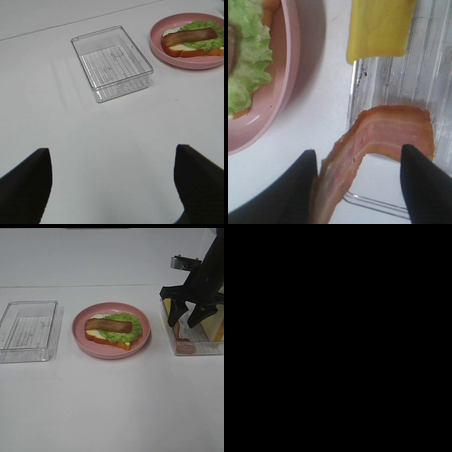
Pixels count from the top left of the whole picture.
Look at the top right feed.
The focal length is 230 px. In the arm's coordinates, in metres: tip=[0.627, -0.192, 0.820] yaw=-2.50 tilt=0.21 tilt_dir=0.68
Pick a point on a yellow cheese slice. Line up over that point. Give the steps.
Yellow cheese slice: at (380, 28)
Spot straight below the gripper: (362, 141)
Gap right in the image ≈ 0.005 m
Gap up in the image ≈ 0.064 m
Image right, in the arm's axes = (cos(yaw), sin(yaw)) = (cos(-2.50), sin(-2.50)) = (-0.801, -0.598)
Image up, in the arm's axes = (-sin(yaw), cos(yaw)) = (0.598, -0.801)
Move = gap right · image right + gap up · image up = 0.005 · (-0.801, -0.598) + 0.064 · (0.598, -0.801) = (0.034, -0.054) m
New position = tip + move = (0.627, -0.192) + (0.034, -0.054) = (0.661, -0.246) m
Distance to move = √(0.034² + (-0.054)²) = 0.064 m
Lined up before the move (within 0.02 m)? 0.064 ≥ 0.02, so no
